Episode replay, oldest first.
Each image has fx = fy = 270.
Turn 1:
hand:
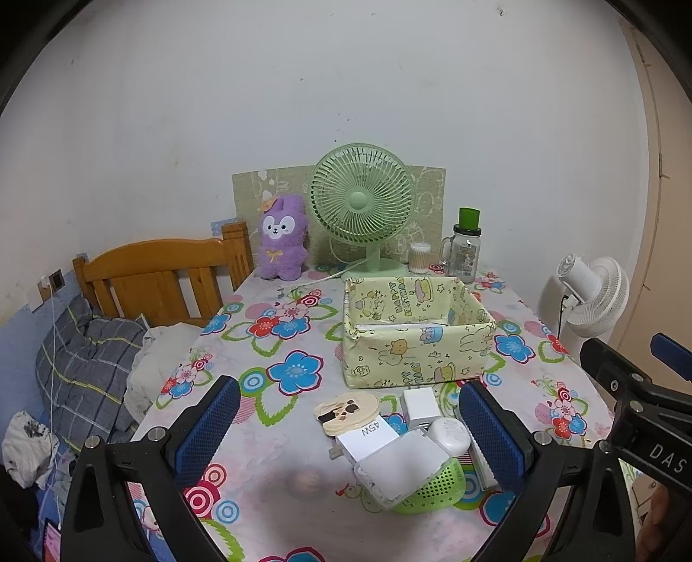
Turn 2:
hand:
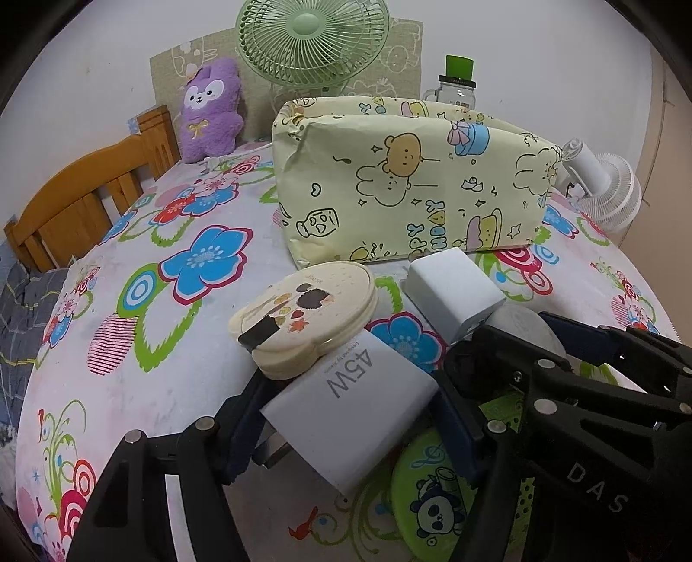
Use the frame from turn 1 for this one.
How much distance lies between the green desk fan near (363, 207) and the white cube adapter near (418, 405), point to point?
Approximately 36.3cm.
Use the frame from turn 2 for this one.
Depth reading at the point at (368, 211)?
I'd estimate 14.3cm.
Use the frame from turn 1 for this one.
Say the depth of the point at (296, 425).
Looks like 29.8cm.
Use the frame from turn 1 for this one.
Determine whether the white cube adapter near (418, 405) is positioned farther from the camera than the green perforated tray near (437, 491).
yes
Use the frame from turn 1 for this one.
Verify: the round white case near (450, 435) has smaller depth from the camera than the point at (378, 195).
yes
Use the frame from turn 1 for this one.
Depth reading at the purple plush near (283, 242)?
I'd say 64.3cm.
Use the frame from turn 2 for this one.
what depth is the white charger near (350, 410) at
9.0cm from the camera.
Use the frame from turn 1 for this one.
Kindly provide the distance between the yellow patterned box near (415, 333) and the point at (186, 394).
34.0cm
